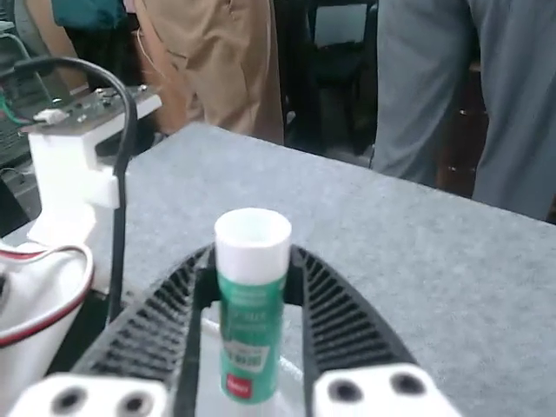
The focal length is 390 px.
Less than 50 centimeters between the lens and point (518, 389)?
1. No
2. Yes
2. Yes
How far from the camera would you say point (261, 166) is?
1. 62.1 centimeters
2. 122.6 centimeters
1. 62.1 centimeters
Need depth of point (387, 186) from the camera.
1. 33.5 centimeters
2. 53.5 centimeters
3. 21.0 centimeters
2. 53.5 centimeters
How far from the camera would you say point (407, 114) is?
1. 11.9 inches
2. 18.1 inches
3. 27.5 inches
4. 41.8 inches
3. 27.5 inches
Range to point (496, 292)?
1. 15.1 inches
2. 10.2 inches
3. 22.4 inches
1. 15.1 inches
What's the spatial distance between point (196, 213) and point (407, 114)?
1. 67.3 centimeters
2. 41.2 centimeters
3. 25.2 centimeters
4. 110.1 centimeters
2. 41.2 centimeters
